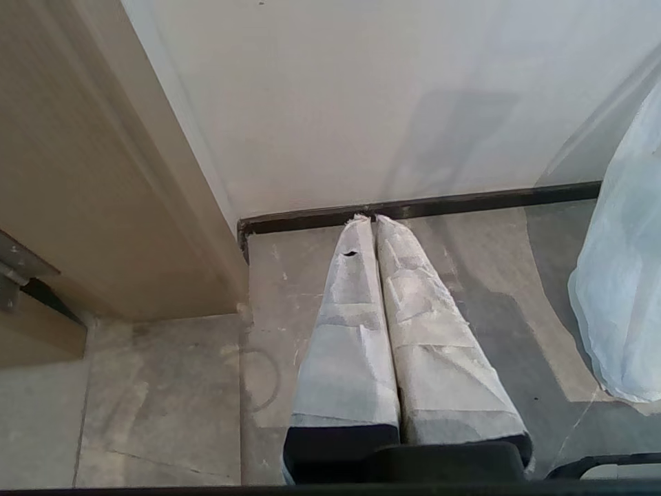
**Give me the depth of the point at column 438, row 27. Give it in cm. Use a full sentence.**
The depth at the point at column 438, row 27 is 49.3 centimeters.

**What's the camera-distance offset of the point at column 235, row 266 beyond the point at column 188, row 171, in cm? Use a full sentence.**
In this image, the point at column 235, row 266 is behind the point at column 188, row 171 by roughly 19.9 centimeters.

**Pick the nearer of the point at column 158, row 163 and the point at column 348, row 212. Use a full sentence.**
Looking at the point at column 158, row 163 and the point at column 348, row 212, what sits nearer the lens is the point at column 158, row 163.

